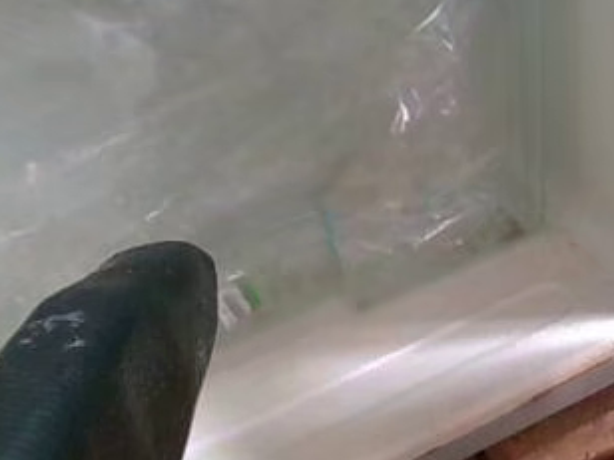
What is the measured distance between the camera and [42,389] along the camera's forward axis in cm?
6.7

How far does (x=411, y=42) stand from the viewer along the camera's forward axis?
350 mm

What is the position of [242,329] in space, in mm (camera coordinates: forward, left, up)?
(417, 32, -50)

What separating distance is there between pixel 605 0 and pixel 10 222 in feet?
0.831

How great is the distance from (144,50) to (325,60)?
0.243 feet

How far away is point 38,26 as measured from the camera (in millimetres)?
293

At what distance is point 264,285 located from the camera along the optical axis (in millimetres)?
405

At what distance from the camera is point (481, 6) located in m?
0.349

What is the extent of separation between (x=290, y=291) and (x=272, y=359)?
3.5 cm

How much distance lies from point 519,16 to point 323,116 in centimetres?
10.0

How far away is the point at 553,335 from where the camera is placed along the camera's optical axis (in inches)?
14.56

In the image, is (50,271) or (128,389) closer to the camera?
(128,389)

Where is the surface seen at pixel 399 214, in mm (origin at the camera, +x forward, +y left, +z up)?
(404, -46, 8)

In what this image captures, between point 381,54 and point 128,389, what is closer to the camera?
point 128,389

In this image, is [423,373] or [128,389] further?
[423,373]

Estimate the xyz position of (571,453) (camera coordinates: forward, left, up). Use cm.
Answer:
(37.3, -12.6, -10.7)

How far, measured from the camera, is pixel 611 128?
35.6 centimetres

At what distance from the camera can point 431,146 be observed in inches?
15.27

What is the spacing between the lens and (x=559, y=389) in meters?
0.356

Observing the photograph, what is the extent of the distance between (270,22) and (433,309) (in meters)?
0.161

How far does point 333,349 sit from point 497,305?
0.083 metres
